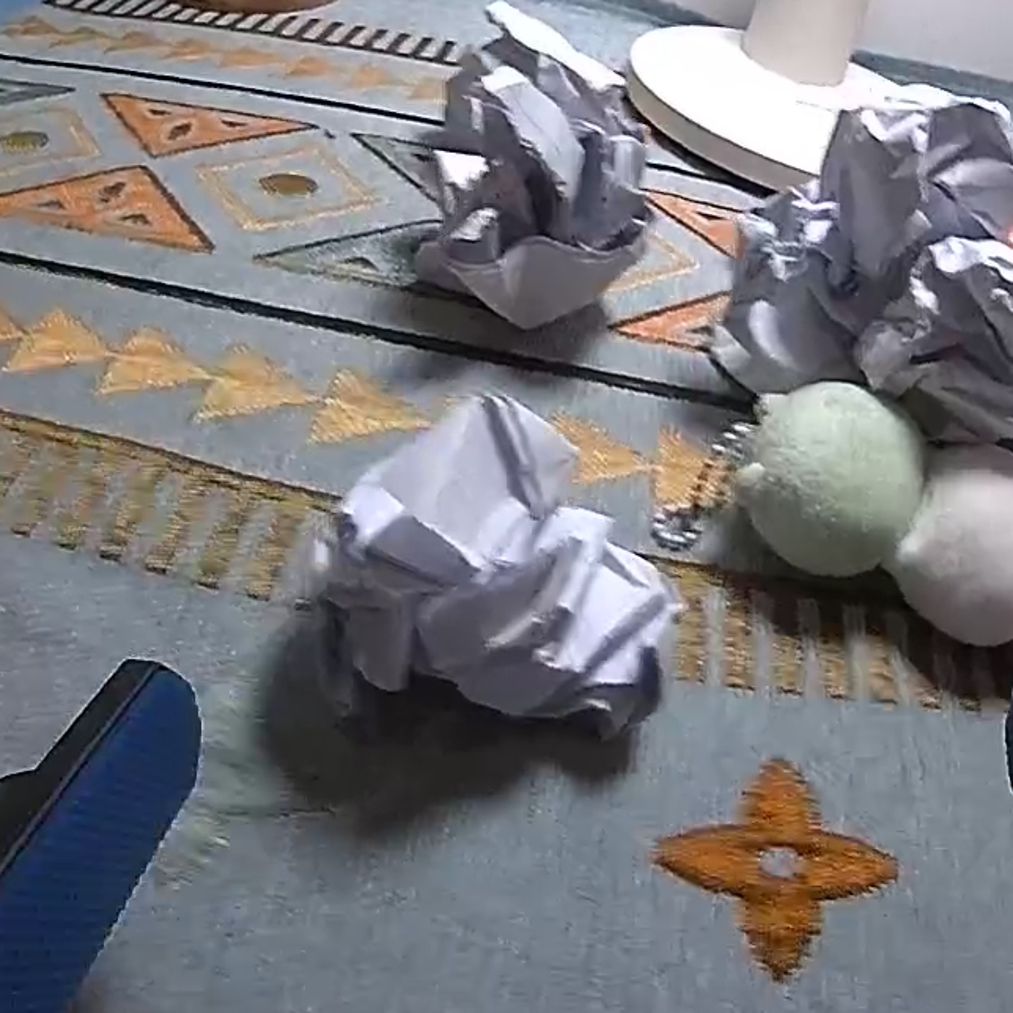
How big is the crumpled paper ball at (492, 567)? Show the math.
Real span ≈ 5.0 cm
Opposite edges: (478, 706), (510, 398)
Span in pixels = √((510 - 478)² + (706 - 398)²) = 310 px
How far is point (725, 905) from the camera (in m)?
0.148
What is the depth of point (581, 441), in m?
0.230
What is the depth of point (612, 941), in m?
0.139
